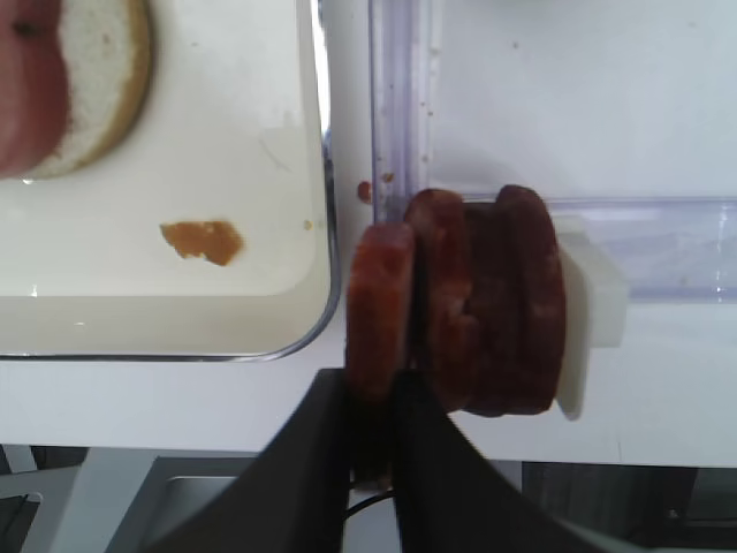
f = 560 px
Input: In terms of distance from the camera, does the tray seen at (x=174, y=312) exceed pixel (x=547, y=218)? (Y/N)
Output: Y
Input: I wonder if pixel (x=218, y=424) is further away from the camera than pixel (x=221, y=267). (Y/N)
Output: Y
Input: How far is pixel (x=656, y=233) from me, looking through this camera in cm?
Output: 17
Input: What depth does the camera see pixel (x=689, y=462) at in cm?
Output: 21
Input: From where this photo was taken, how far away is pixel (x=256, y=419) in cm?
Output: 22
Input: Find the distance between pixel (x=638, y=430) and the camera. Report lengths in cm.
Output: 21
Input: What's the distance between pixel (x=689, y=462) and the tray seen at (x=174, y=312) in cm?
Output: 19
